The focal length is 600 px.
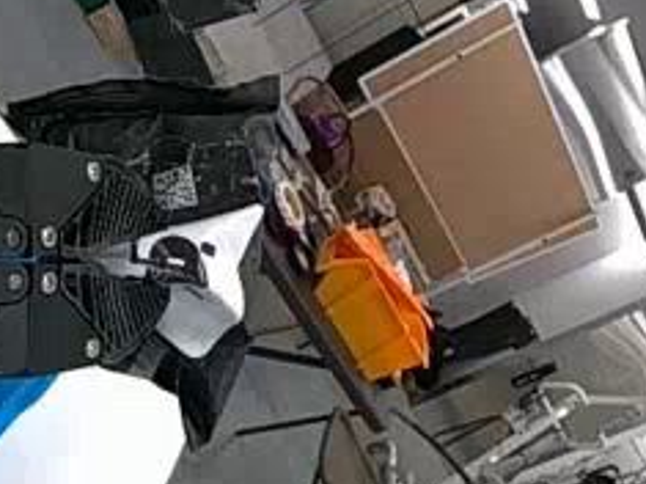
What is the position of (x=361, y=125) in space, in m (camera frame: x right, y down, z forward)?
(0.235, -0.702, 3.605)

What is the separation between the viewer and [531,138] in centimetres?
354.5

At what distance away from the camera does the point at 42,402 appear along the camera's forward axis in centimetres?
52.2

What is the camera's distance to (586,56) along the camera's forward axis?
3973mm

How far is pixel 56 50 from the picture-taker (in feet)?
8.108

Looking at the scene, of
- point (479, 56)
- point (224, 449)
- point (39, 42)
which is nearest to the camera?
point (224, 449)

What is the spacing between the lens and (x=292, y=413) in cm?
272.7

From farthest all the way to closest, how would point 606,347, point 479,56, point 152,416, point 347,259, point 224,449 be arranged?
point 606,347
point 479,56
point 224,449
point 347,259
point 152,416

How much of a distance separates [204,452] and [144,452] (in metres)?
1.535

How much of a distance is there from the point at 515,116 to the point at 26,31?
2.563 meters

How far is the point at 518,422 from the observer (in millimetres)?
3423

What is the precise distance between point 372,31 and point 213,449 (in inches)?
163.10

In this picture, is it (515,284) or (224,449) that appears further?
(515,284)

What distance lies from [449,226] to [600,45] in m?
1.638

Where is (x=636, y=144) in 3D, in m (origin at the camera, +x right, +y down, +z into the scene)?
(2.201, -0.686, 4.087)

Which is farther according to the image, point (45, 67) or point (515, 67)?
point (515, 67)

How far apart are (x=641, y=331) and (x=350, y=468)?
355.6 centimetres

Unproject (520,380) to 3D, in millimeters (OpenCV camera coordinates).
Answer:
(1577, 1107, 4649)

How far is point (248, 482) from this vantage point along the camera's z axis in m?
2.167

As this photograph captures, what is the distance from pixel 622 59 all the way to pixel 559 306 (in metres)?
1.960

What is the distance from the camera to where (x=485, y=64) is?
3.438 meters

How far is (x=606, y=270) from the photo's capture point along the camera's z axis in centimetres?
471.0
